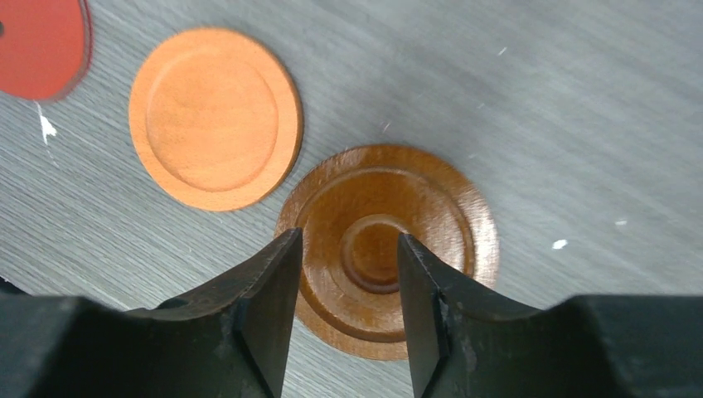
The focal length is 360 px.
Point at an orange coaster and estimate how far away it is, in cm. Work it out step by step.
Position in the image: (215, 114)
Edges: (150, 54), (279, 183)
Span in pixels = sqrt((279 - 150)**2 + (183 - 54)**2) = 182 px
Actual span ~ 9.0 cm
Distance = focal length * actual span / span in pixels = 360 * 9.0 / 182 = 17.8 cm
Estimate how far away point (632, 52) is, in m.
0.157
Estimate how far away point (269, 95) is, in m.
0.173
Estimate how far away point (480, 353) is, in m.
0.052
